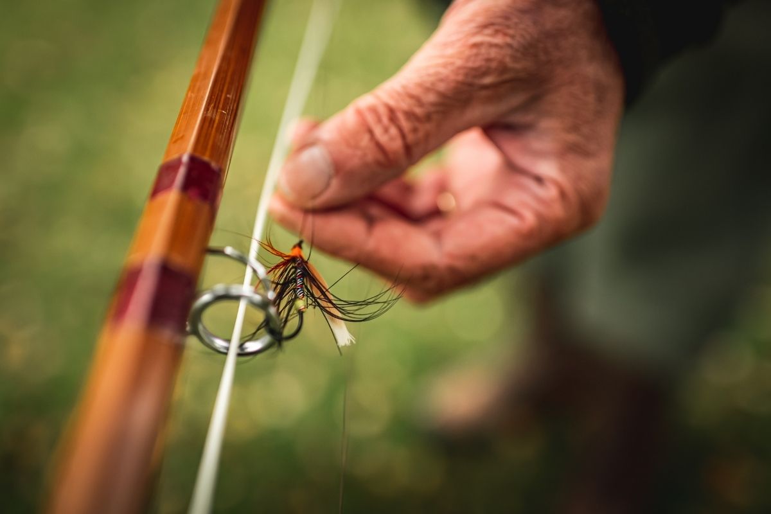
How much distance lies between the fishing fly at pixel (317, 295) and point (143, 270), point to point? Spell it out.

two inches

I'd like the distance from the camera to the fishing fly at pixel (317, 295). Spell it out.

six inches

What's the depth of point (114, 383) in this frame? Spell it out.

four inches

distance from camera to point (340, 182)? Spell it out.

eight inches

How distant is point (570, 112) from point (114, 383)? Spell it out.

six inches

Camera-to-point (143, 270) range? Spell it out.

four inches

